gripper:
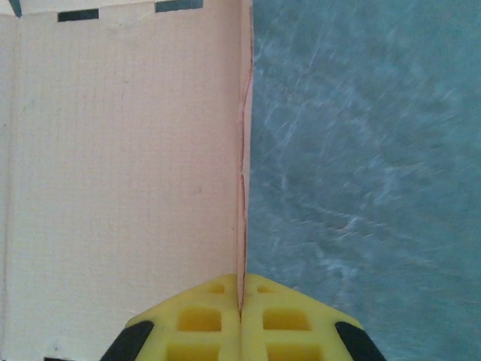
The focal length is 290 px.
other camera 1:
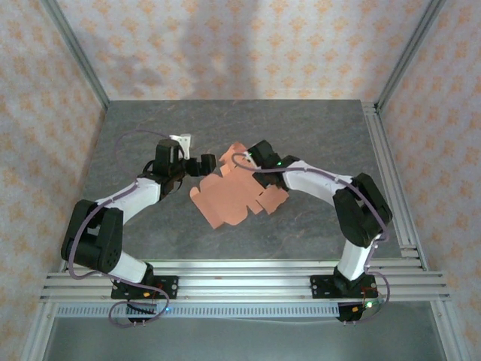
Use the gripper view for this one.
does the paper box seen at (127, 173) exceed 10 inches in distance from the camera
No.

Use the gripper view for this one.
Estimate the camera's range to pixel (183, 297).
Roughly 3 inches from the viewpoint.

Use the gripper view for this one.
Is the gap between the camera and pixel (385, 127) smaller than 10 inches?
Yes.

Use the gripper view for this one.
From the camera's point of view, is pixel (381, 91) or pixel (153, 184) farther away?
I think pixel (381, 91).

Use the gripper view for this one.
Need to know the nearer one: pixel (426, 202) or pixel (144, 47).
That's pixel (144, 47).

